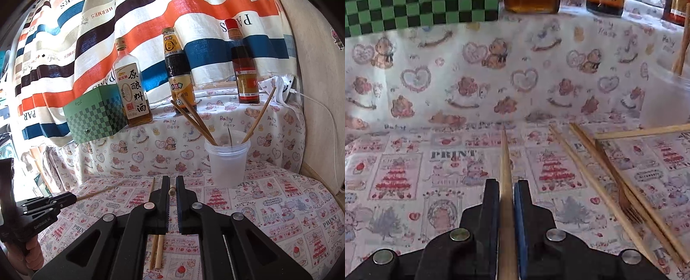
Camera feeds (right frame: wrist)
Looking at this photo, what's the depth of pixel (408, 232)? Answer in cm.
Estimated at 19.3 cm.
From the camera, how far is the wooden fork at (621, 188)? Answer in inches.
That's 9.7 in.
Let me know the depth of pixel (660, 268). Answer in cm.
Approximately 17.2 cm.
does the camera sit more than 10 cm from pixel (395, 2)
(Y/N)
Y
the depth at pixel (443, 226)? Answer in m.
The depth is 0.204 m.
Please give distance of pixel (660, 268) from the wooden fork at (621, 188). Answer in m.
They're about 0.099 m apart.
